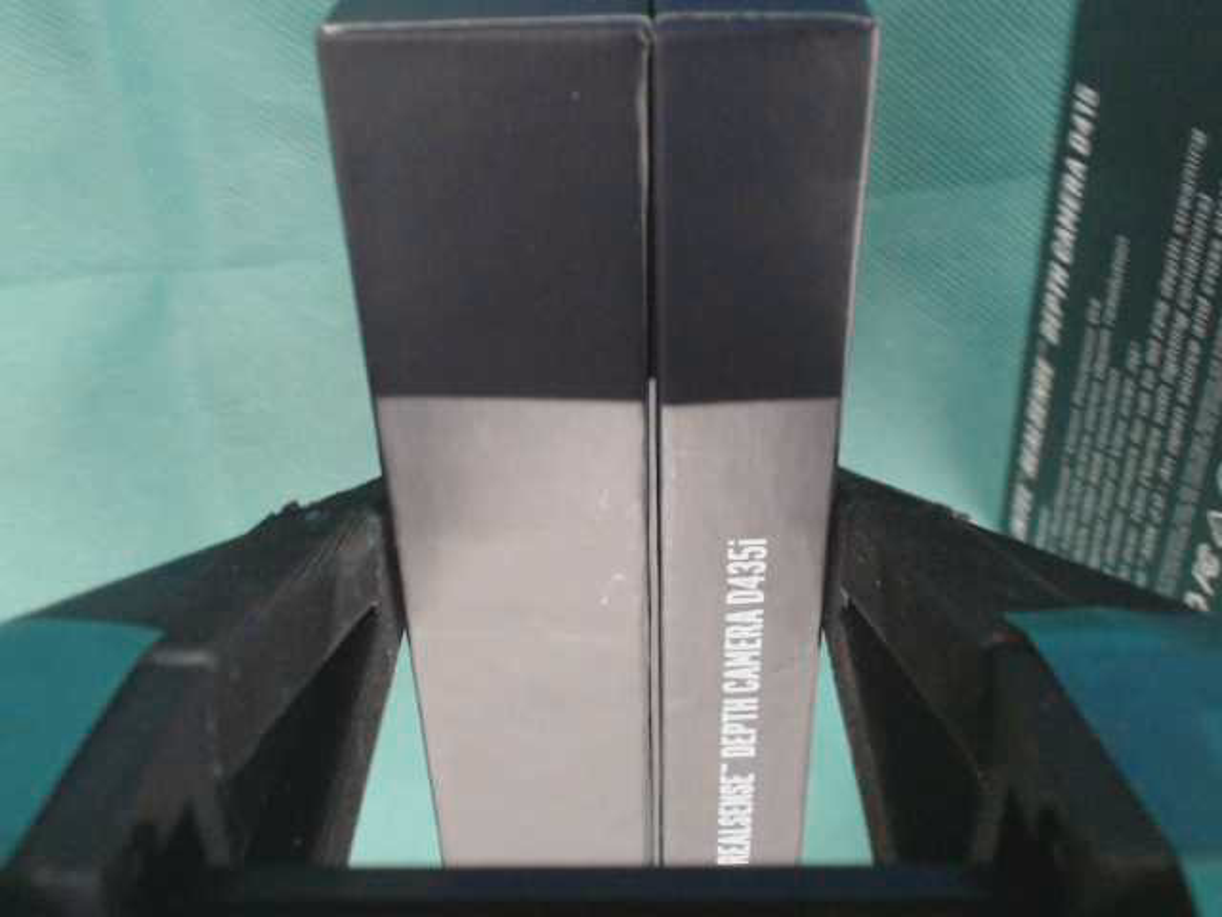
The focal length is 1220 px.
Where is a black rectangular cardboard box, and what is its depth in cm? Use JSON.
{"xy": [489, 123], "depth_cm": 12.3}
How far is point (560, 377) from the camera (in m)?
0.139
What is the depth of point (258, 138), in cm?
21.9
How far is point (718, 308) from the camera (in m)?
0.135
